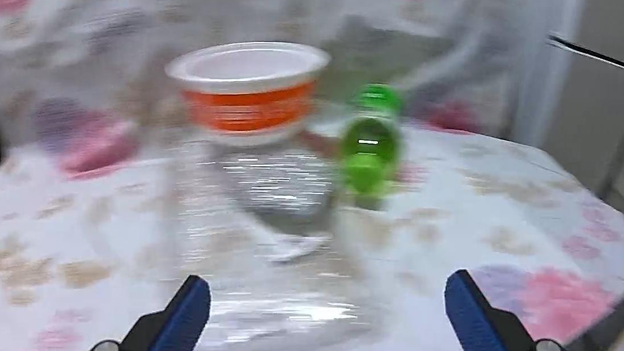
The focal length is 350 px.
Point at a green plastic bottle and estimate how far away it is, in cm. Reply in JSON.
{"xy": [373, 142], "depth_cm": 31.3}
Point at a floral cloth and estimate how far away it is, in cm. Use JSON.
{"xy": [101, 204], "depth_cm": 28.9}
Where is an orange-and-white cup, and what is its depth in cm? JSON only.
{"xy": [250, 94], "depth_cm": 27.3}
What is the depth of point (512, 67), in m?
0.469
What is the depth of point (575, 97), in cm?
54.2
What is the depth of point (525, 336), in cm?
7.6
